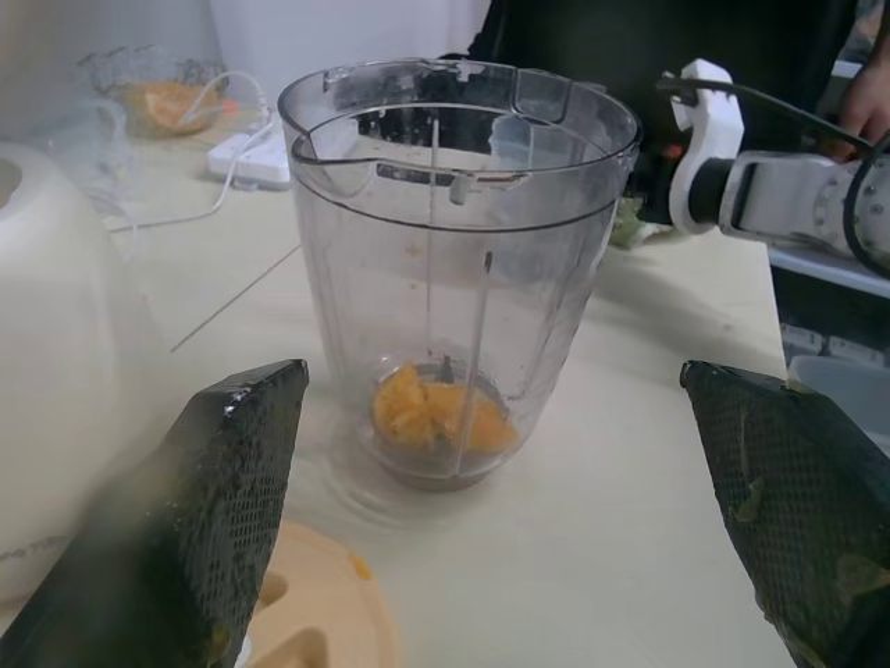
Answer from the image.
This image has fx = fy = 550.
Which direction, right or left, gets the blender jar over to the white power strip?
a: left
b: right
a: left

Which way does the blender jar need to move relative to the camera to reach the white power strip, farther or closer?
a: farther
b: closer
a: farther

Suppose the fingers open to 5.3 cm. Is the blender jar too wide to slip between them?
a: Yes
b: No
a: Yes

